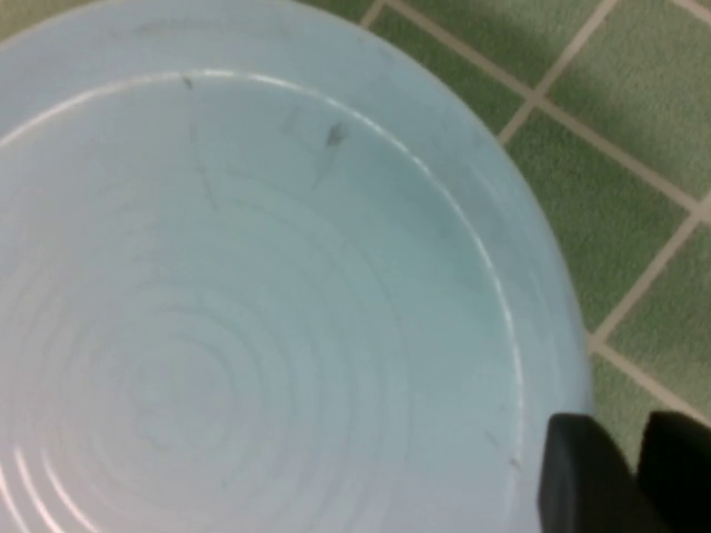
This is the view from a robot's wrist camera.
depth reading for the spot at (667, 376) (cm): 16.4
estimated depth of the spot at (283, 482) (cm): 17.0
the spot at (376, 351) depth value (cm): 16.9
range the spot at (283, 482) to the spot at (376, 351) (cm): 4.0
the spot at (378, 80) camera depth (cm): 16.5
